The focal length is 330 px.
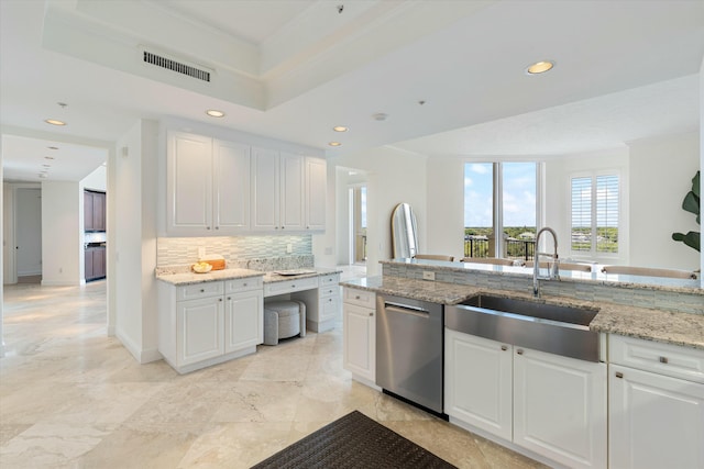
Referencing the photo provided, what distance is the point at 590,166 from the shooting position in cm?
686

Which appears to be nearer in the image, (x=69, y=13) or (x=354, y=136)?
(x=69, y=13)

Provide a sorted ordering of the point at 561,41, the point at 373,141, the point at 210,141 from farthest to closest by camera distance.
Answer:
the point at 373,141
the point at 210,141
the point at 561,41

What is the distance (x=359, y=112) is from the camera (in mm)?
3037

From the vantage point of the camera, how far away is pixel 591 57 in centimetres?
206

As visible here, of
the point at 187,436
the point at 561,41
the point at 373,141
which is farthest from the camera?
the point at 373,141

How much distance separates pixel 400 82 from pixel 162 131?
2.34m

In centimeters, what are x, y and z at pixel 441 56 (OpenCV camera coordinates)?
(55, -110, 203)

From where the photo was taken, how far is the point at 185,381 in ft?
9.83

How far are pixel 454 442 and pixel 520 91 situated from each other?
2603 millimetres

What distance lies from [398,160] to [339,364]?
4.38 m

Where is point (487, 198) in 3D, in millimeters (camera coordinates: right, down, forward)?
(3056, -817, 7422)

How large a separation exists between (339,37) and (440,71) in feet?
2.38

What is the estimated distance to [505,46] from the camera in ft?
6.30

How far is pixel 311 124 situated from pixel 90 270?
316 inches

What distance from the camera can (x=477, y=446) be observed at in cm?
210

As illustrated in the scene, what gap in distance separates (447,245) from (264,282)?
4.67 m

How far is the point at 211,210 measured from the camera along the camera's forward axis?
3502 millimetres

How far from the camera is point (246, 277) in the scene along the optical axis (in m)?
3.48

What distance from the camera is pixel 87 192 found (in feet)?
26.9

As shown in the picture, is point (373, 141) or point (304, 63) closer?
point (304, 63)

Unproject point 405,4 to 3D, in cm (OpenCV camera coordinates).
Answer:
(31, -132, 189)

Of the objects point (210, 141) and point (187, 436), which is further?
point (210, 141)
